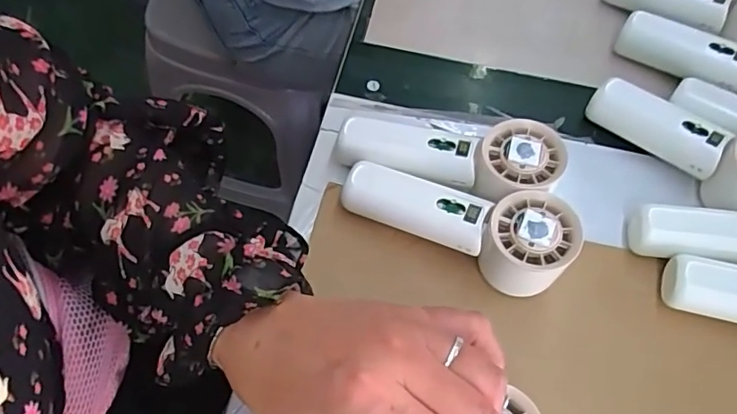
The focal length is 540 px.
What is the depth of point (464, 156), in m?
0.362
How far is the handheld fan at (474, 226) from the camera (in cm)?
36.8
